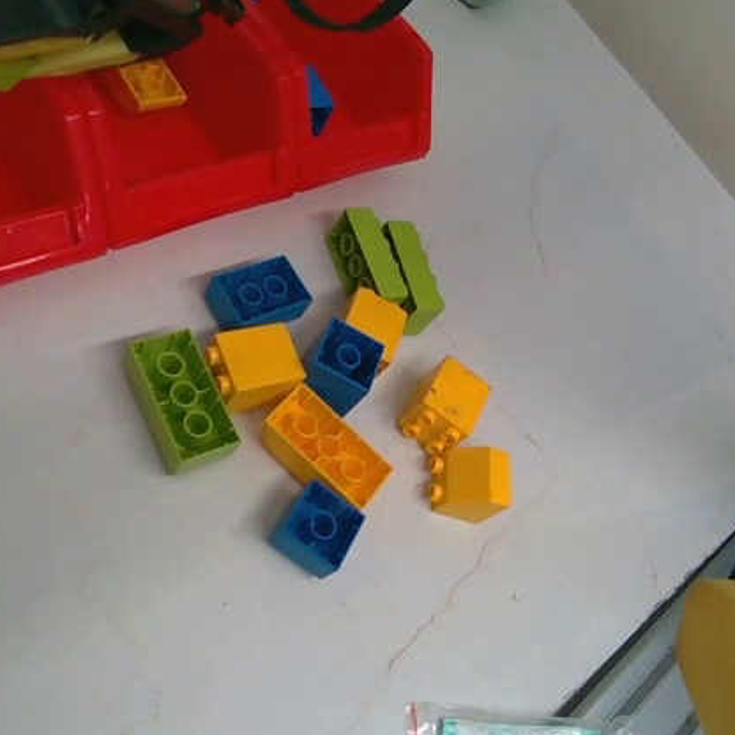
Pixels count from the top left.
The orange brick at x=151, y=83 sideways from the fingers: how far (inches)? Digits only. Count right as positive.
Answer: -4.1
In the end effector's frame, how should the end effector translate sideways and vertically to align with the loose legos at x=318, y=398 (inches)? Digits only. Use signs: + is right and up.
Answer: [-0.1, -3.8]
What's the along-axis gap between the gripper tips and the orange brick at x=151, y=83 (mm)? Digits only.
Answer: 370
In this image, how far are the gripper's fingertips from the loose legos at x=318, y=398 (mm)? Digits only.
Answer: 259
